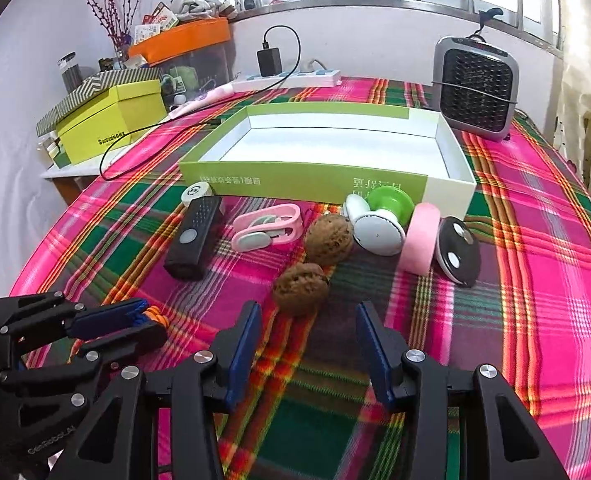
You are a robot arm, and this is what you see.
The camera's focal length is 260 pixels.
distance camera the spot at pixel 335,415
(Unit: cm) 9.6 centimeters
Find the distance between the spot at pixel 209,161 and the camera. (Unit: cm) 19.5 centimeters
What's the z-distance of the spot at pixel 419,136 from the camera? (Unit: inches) 10.2 inches
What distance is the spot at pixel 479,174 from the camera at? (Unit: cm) 20.2 centimeters
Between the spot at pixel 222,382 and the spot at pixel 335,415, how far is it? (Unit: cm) 6.1 centimeters
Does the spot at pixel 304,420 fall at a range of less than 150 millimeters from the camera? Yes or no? yes
